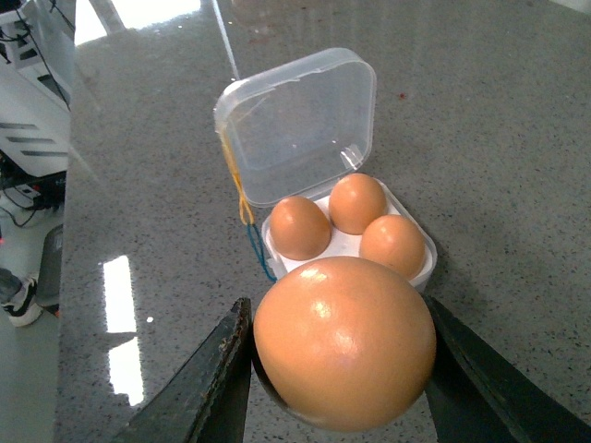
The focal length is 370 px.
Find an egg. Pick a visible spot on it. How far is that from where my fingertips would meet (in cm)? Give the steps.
Where the fingertips would meet: pixel (325, 308), depth ≈ 10.0 cm
Egg: pixel (343, 341), depth ≈ 7.4 cm
Forward = object depth − fingertip depth = 7.4 − 10.0 = -2.6 cm
Right of the fingertips ≈ 0.1 cm
Down from the fingertips ≈ 0.1 cm
Straight-line distance = √(forward² + right² + down²) = √((-2.6)² + 0.1² + 0.1²) = 2.6 cm
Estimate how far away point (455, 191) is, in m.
0.31
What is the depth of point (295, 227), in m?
0.24
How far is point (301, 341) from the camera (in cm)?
7.6
